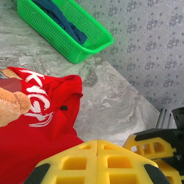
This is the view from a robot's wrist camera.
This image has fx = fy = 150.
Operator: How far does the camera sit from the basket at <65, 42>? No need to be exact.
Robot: 49 cm
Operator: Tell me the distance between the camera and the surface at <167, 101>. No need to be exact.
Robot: 70 cm
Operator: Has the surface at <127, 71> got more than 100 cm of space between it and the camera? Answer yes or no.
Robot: no
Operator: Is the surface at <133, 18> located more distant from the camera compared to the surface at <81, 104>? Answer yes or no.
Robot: yes
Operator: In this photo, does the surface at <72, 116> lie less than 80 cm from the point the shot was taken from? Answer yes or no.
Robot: yes
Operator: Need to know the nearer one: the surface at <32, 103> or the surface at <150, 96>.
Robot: the surface at <32, 103>
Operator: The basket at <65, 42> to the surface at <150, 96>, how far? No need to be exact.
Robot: 48 cm
